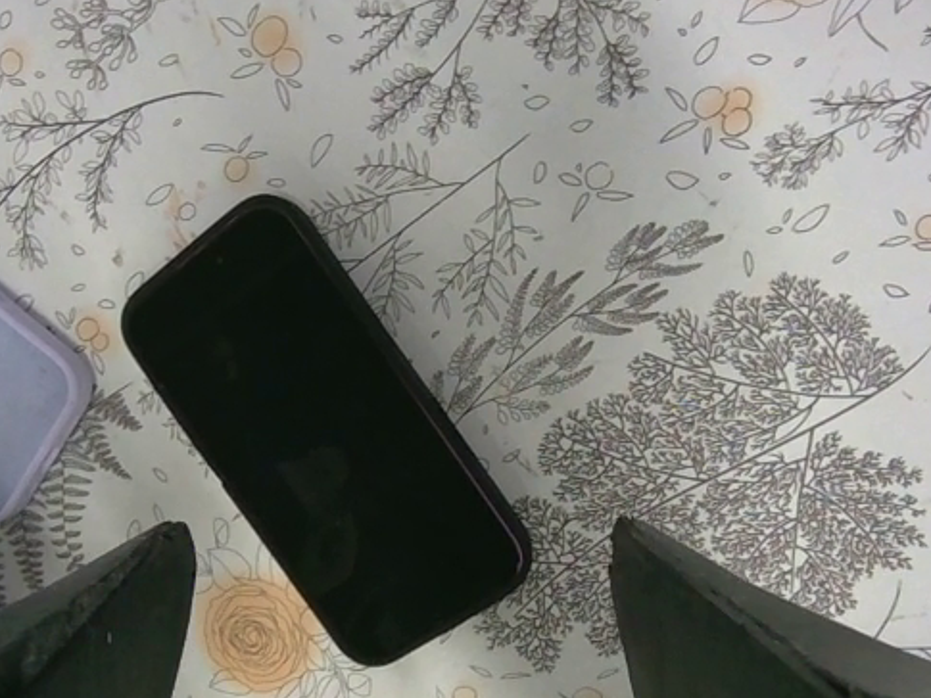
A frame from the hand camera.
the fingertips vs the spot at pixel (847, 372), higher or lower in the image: lower
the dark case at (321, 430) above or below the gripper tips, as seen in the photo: above
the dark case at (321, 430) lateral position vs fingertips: 26mm left
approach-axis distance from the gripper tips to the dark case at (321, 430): 94mm
